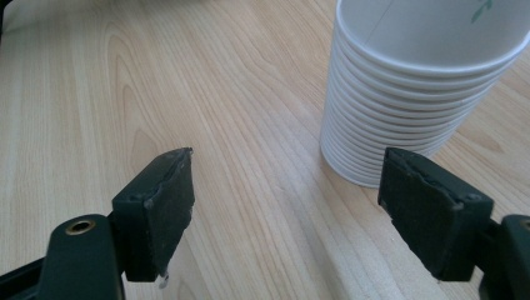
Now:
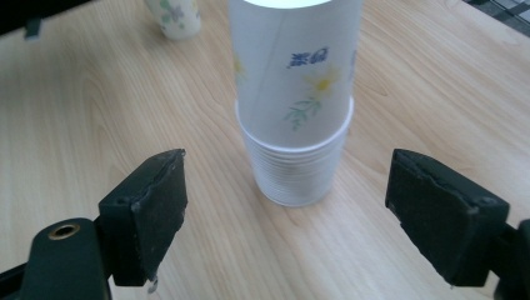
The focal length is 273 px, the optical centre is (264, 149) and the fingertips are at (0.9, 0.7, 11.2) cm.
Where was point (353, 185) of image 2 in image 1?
[456, 165]
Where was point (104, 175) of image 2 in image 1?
[127, 139]
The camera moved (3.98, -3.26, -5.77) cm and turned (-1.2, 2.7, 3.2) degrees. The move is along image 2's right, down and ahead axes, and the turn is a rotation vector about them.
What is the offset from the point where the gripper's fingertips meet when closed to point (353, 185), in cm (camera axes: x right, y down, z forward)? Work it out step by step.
In image 1: (456, 165)
Lens distortion: small
Without the rotation = (456, 165) rotated by (1.2, -2.7, -3.2) degrees = (438, 149)
Disparity in x = 438 - 353 = 85 px
Pixels from centre = 438 - 264 = 174 px
Depth = (focal length * move right - pixels from centre * move ahead) / disparity = (273 * 3.98 - 174 * (-5.77)) / 85 = (1086.54 - (-1003.98)) / 85 = 2090.52 / 85 = 24.6 cm
Right of the camera = (x - centre x) * depth / focal length = (353 - 264) * 24.6 / 273 = 8.0 cm
Down from the camera = (y - centre y) * depth / focal length = (185 - 149) * 24.6 / 273 = 3.2 cm
From the fingertips = (right, down, depth) - fingertips = (8.0, 3.2, 24.6) - (0.9, 0.7, 11.2) = (7.1, 2.5, 13.4) cm
Is that point where the fingertips would close? no
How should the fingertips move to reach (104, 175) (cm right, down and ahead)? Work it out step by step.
In image 1: (127, 139)
Lens distortion: small
Without the rotation = (127, 139) rotated by (1.2, -2.7, -3.2) degrees = (110, 141)
Disparity in y = 141 - 175 = -34 px
Pixels from centre = 141 - 149 = -8 px
Depth = (focal length * move down - pixels from centre * move ahead) / disparity = (273 * (-3.26) - (-8) * (-5.77)) / (-34) = (-889.98 - 46.16) / (-34) = -936.14 / (-34) = 27.5 cm
Right of the camera ≈ -16.3 cm
Down from the camera ≈ 2.6 cm
From the fingertips = (right, down, depth) - fingertips = (-16.3, 2.6, 27.5) - (0.9, 0.7, 11.2) = (-17.2, 1.9, 16.3) cm
Is that point where the fingertips would close? no
